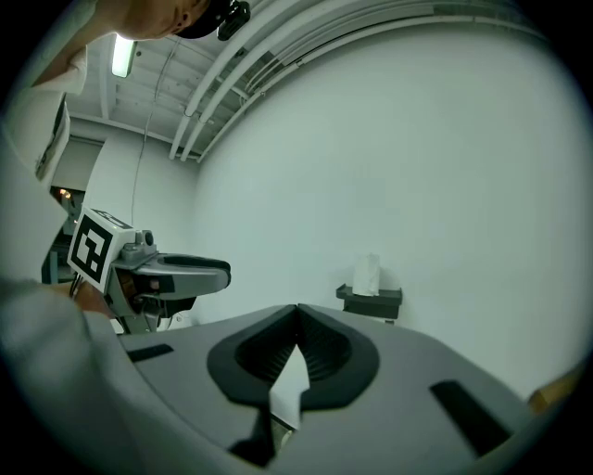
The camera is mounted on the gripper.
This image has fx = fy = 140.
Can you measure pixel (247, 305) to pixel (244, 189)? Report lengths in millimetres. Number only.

709

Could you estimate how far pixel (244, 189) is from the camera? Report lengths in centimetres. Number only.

85.3

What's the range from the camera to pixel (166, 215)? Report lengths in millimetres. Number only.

1449

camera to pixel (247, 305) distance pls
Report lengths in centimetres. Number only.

72.6

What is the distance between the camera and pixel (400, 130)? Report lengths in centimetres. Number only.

34.7

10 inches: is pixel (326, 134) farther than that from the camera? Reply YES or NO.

YES

